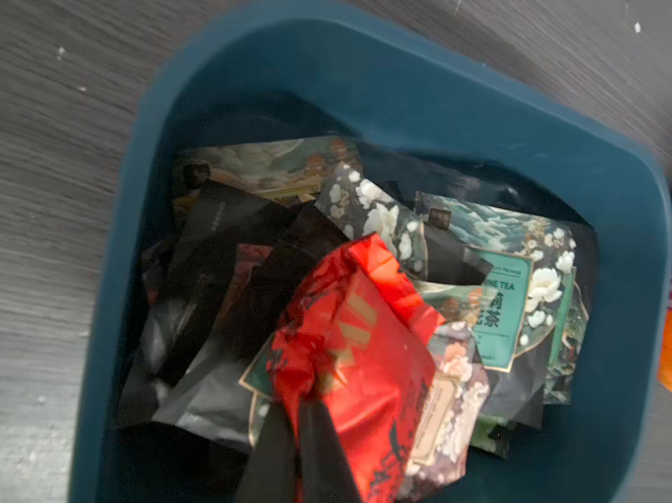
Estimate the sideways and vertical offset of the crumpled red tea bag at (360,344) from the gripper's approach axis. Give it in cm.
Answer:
right: 1.8 centimetres and up: 2.0 centimetres
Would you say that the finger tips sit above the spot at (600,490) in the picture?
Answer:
yes
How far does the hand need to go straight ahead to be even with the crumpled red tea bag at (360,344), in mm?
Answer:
6 millimetres
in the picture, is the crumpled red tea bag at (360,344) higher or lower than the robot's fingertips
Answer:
higher
